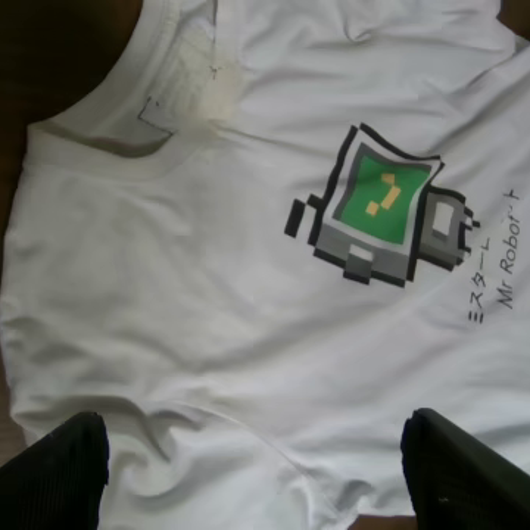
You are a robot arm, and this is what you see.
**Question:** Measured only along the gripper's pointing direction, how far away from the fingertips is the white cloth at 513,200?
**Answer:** 31 cm.

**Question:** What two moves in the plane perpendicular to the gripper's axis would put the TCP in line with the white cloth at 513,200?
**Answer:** Right: 21 cm, then down: 5 cm.

